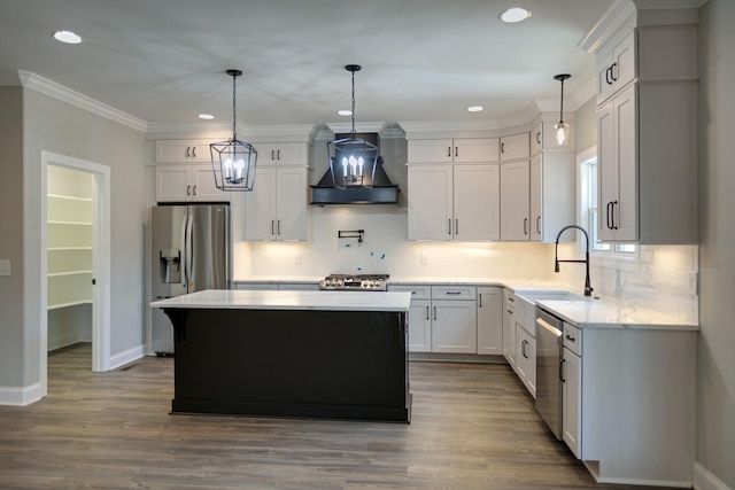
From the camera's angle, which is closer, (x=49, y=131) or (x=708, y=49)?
(x=708, y=49)

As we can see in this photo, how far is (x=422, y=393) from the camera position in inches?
158

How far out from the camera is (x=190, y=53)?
3.26 meters

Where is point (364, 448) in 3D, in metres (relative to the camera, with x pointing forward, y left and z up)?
(2.98, 0.02, -1.29)

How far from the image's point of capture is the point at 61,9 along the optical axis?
2654 millimetres

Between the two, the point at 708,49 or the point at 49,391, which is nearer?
the point at 708,49

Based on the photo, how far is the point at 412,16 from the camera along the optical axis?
8.98ft

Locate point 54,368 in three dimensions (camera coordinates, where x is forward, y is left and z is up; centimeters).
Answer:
(479, 320, -127)

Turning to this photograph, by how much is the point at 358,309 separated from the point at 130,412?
6.58 ft

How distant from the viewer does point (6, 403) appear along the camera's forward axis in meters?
3.78

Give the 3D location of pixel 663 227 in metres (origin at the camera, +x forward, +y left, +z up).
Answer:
(2.52, -1.59, 0.09)

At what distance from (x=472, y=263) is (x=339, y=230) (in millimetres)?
1632

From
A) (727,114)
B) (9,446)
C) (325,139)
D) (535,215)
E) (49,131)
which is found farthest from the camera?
(325,139)

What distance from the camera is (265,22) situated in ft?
9.20

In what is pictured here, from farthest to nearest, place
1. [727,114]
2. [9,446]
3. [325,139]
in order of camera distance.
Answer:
[325,139], [9,446], [727,114]

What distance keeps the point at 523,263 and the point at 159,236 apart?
4110 mm

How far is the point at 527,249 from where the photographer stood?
539cm

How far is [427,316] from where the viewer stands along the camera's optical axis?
4984 millimetres

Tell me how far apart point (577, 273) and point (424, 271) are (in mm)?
1731

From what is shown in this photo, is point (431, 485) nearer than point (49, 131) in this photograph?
Yes

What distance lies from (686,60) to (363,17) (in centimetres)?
178

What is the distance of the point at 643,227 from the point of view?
100 inches

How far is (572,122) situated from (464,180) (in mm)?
1213
